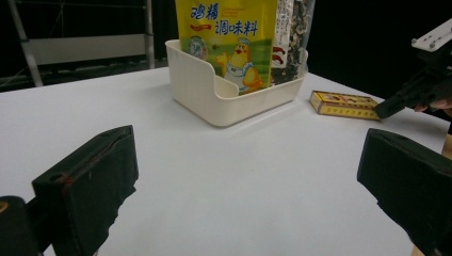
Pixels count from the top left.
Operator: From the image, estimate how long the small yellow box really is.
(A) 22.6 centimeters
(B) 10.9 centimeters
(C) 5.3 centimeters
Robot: B
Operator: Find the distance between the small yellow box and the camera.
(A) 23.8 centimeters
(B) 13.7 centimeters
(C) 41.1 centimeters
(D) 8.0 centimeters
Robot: C
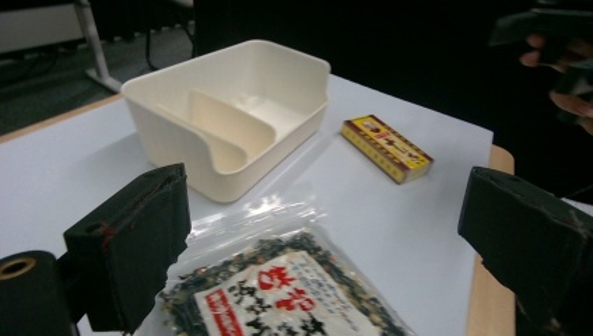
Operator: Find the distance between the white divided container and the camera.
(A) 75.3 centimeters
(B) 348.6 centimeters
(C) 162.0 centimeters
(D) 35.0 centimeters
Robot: D
